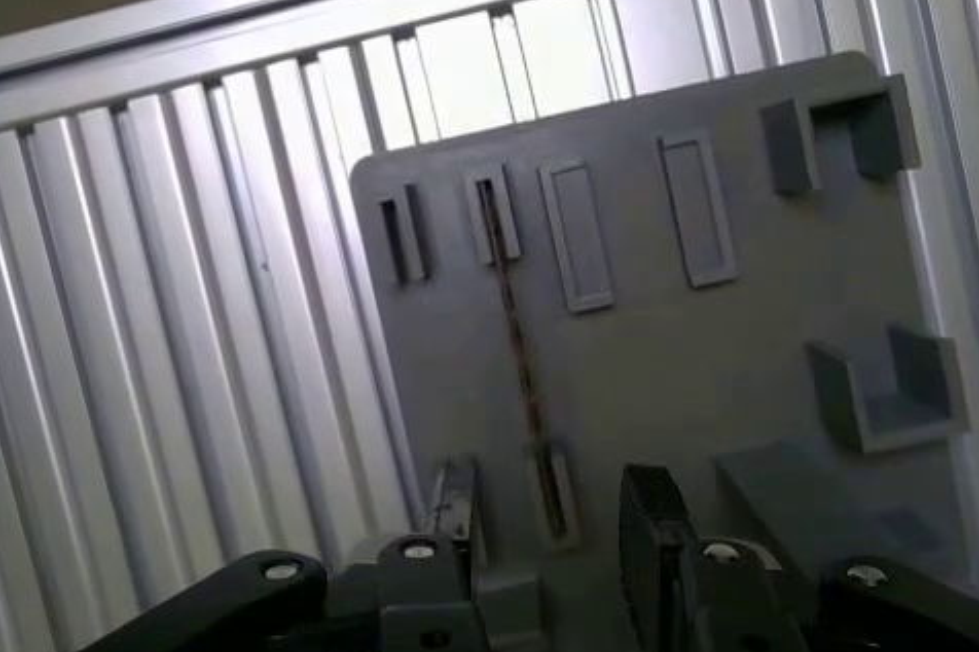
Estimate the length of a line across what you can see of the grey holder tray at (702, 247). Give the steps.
Real size ≈ 20.5 cm
Edge pixels: (405, 424), (919, 312)
Size in the image = sqrt((919 - 405)^2 + (424 - 312)^2) = 526 px
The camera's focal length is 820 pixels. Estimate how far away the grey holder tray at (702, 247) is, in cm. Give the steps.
Depth = focal length * real size / size in the image = 820 * 20.5 / 526 = 32.0 cm
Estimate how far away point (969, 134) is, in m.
0.314
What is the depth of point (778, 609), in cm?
9.4
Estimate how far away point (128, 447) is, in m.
0.332
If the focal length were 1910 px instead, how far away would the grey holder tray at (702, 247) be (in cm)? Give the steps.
Depth = focal length * real size / size in the image = 1910 * 20.5 / 526 = 74.4 cm
